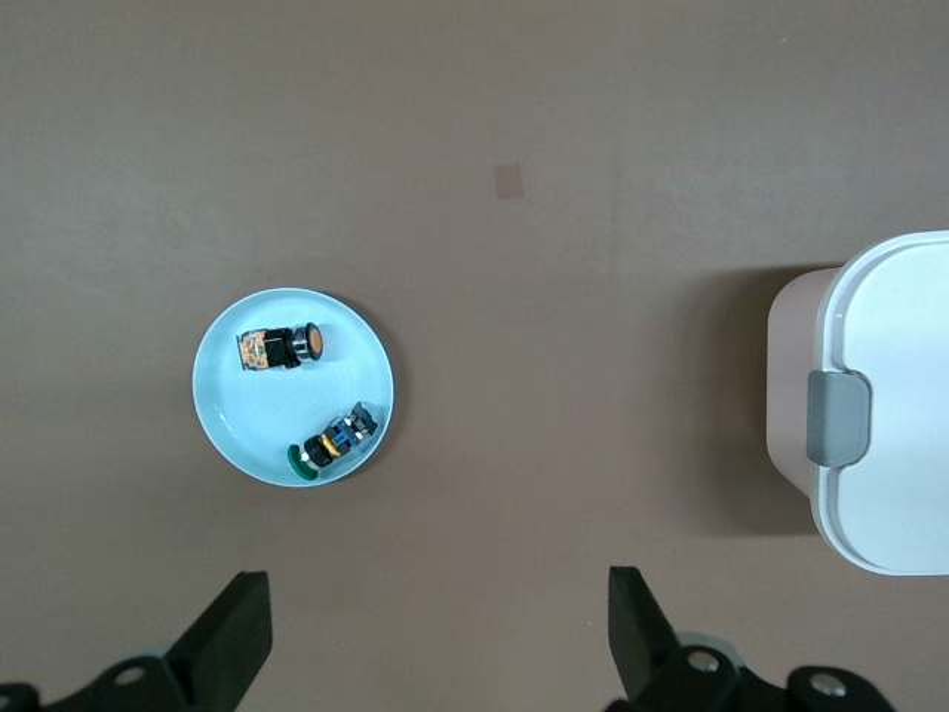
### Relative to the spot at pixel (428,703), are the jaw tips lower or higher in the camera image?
higher

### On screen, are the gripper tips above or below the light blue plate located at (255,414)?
below

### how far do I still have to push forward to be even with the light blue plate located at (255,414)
38.0 cm

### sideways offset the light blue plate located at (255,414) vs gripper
20.3 cm to the left

